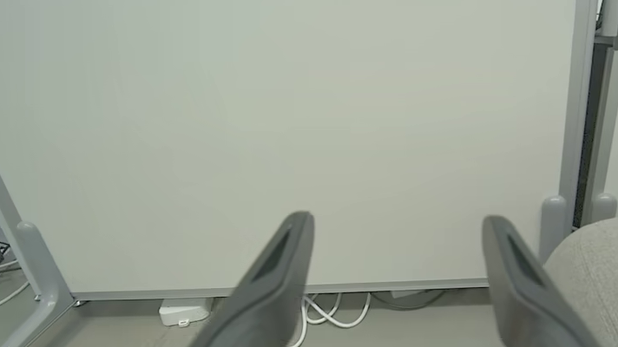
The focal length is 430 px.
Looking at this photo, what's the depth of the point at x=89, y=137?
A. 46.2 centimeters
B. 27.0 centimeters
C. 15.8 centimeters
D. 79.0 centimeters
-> D. 79.0 centimeters
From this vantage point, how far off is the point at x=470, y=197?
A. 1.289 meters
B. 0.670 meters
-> B. 0.670 meters
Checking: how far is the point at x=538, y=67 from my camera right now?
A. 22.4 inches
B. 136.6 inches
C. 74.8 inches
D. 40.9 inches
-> A. 22.4 inches
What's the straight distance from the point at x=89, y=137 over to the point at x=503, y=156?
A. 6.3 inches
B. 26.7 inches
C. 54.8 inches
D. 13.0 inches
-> B. 26.7 inches
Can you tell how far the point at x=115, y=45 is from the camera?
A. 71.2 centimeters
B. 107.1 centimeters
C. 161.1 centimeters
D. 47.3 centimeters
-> A. 71.2 centimeters
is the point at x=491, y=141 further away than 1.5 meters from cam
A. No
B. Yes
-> A. No
